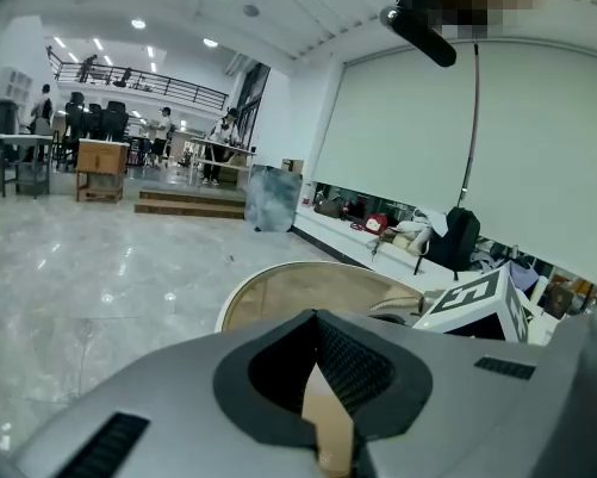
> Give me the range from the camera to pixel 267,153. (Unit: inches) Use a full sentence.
Seen from the camera, pixel 267,153 lies at a depth of 121.8 in.
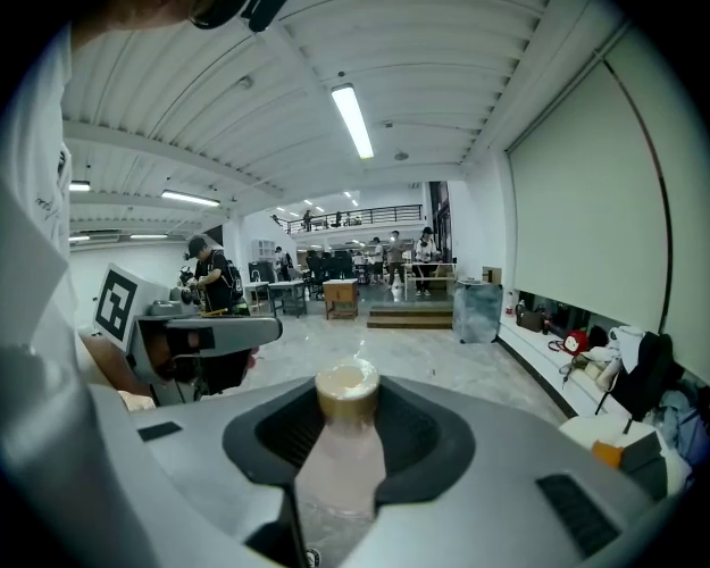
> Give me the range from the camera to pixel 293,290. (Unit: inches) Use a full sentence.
Seen from the camera, pixel 293,290 lies at a depth of 138.9 in.
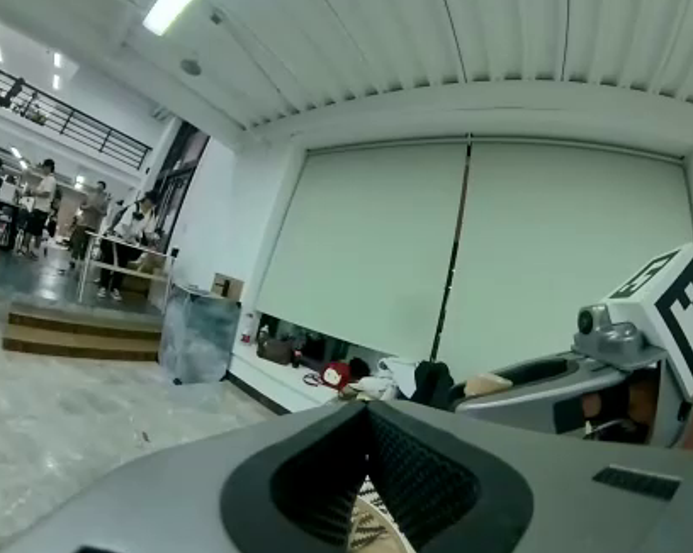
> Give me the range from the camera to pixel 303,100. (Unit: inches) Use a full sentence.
Seen from the camera, pixel 303,100 lies at a depth of 90.7 in.
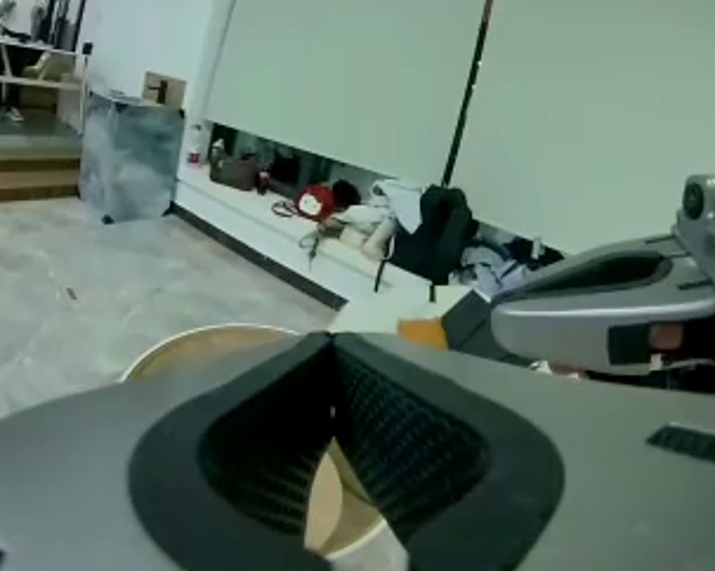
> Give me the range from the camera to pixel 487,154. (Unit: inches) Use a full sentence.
Seen from the camera, pixel 487,154 lies at a depth of 63.7 in.
